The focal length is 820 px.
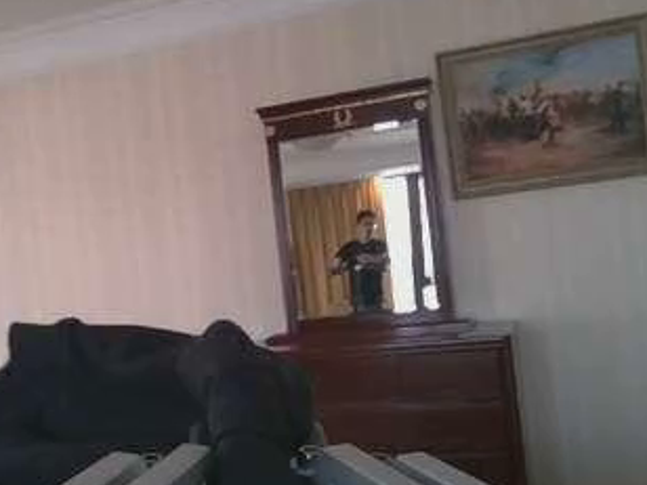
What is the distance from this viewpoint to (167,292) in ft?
12.417

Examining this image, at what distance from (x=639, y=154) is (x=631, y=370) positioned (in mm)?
827

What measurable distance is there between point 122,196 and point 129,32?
0.775m

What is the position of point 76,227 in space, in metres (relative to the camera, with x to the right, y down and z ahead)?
(-1.203, -0.070, 3.895)

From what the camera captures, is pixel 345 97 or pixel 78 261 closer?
pixel 345 97

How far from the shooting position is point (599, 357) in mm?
3347

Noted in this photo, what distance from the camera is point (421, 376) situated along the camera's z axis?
3033mm

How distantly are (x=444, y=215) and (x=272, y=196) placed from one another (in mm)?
732

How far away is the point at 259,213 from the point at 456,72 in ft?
3.345

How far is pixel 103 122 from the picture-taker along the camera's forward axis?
12.628 ft

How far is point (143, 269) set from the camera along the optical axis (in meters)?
3.810

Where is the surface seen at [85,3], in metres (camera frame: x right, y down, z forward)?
(-1.096, -1.101, 3.675)

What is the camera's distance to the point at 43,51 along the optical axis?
3.924 metres

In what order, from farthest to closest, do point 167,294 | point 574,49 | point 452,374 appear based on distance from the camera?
point 167,294
point 574,49
point 452,374

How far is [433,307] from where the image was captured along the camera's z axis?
3449mm

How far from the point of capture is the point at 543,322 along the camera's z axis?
3397mm

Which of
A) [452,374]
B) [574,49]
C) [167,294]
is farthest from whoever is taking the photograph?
[167,294]

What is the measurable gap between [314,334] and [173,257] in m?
0.817

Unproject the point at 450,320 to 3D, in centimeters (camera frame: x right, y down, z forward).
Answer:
(50.1, 31.7, 342.6)

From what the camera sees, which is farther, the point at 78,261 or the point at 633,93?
the point at 78,261

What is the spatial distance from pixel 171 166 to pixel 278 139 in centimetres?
54.6

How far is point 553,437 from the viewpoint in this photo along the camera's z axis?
3388 mm

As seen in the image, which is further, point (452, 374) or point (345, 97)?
point (345, 97)
